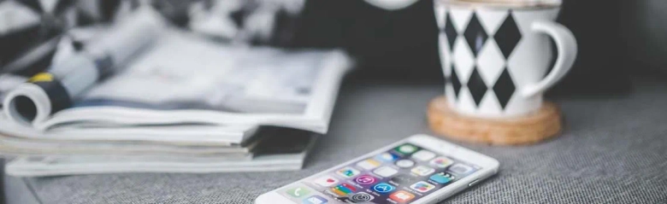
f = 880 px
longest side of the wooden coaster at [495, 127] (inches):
4.2
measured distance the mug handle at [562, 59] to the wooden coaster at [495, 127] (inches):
2.9
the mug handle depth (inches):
26.6
